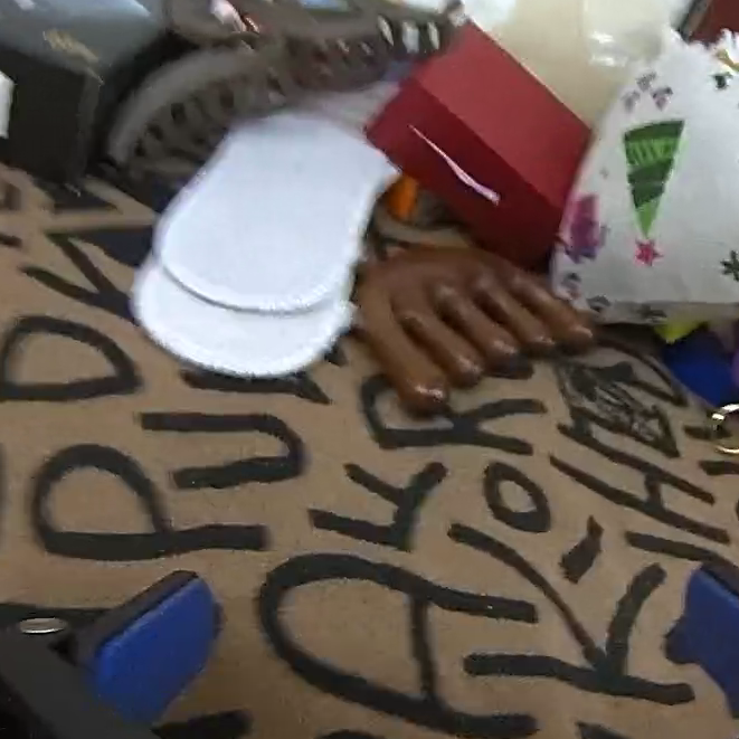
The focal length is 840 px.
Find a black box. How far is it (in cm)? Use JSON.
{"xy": [8, 57], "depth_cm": 22.3}
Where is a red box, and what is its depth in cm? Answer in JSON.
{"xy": [489, 147], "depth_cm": 29.1}
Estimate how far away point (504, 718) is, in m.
0.18
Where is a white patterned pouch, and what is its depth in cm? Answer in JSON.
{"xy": [701, 202], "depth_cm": 26.3}
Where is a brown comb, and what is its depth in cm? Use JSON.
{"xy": [466, 325], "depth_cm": 26.6}
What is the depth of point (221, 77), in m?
0.26
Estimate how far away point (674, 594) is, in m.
0.23
